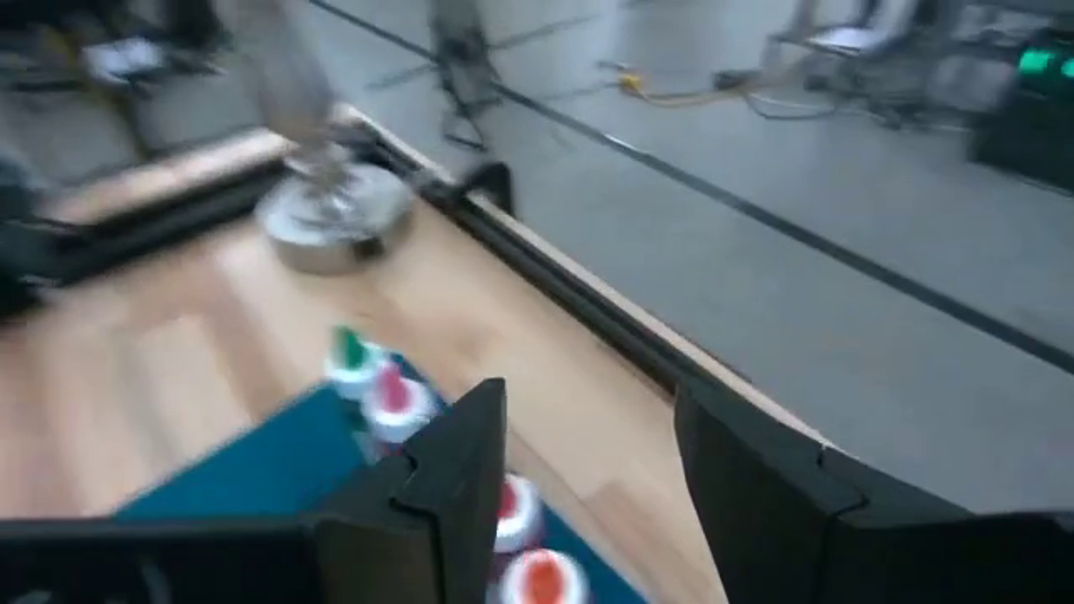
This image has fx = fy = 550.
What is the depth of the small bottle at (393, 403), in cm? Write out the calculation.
Physical size ≈ 2.8 cm
Edges: (370, 424), (418, 382)
Apparent size = sqrt((418 - 370)^2 + (424 - 382)^2) = 64 px
Distance from the camera = focal length * physical size / apparent size = 550 * 2.8 / 64 = 24.1 cm
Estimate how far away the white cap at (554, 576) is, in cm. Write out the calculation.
Physical size ≈ 2.8 cm
Edges: (504, 576), (584, 576)
Apparent size = 584 - 504 = 80 px
Distance from the camera = focal length * physical size / apparent size = 550 * 2.8 / 80 = 19.2 cm
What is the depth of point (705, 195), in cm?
206.5
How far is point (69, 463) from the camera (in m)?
0.342
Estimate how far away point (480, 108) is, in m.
2.656
